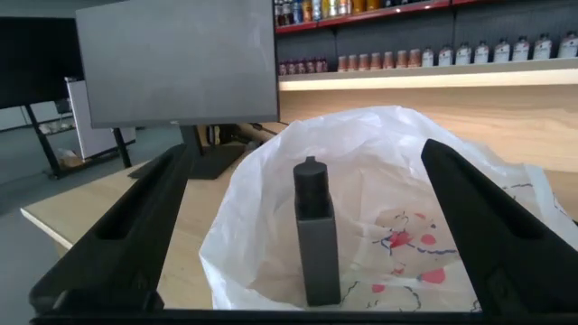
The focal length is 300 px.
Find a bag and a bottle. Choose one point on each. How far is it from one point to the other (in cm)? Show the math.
Bag: at (415, 171), depth ≈ 34.0 cm
Bottle: at (315, 236), depth ≈ 25.8 cm
Gap across the image ≈ 13.5 cm
Depth gap = 34.0 - 25.8 = 8.2 cm
Total distance = sqrt(gap across the image^2 + depth gap^2) = sqrt(13.5^2 + 8.2^2) = 15.8 cm
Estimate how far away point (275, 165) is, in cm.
27.5
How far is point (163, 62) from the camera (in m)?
0.662
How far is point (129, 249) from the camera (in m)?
0.072
